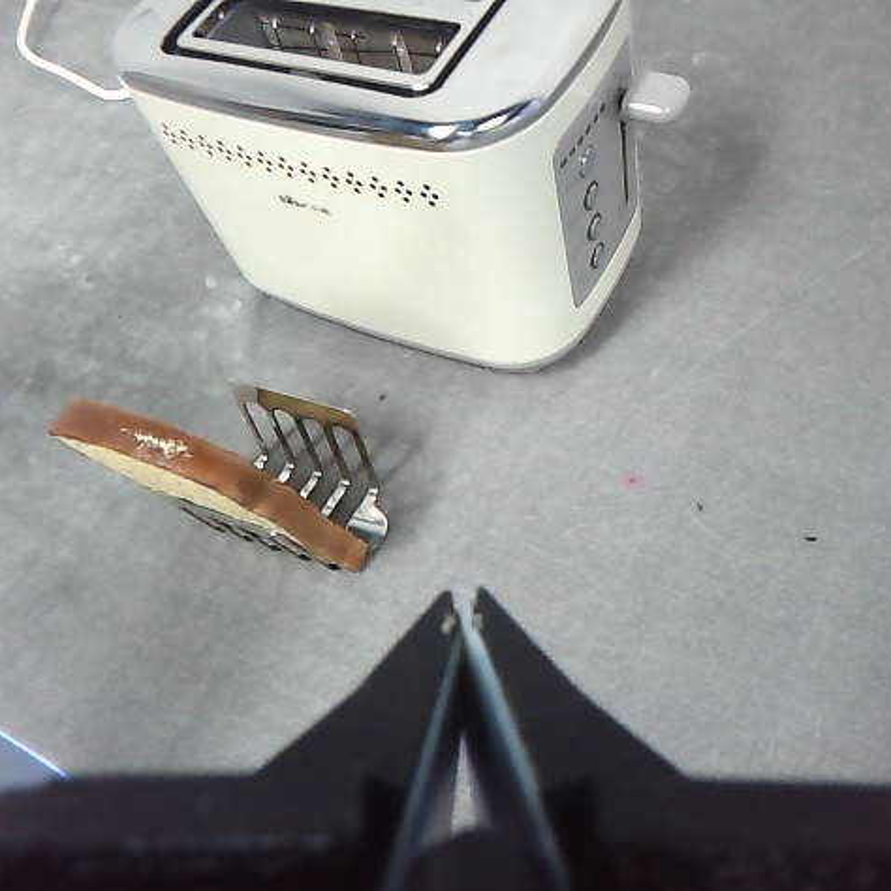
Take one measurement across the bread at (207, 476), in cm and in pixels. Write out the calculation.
Actual size ≈ 15.7 cm
Edge pixels: (61, 415), (364, 543)
Size in pixels = √((364 - 61)² + (543 - 415)²) = 329 px
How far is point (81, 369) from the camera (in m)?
0.570
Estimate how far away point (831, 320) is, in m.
0.470
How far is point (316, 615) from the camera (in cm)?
44.3
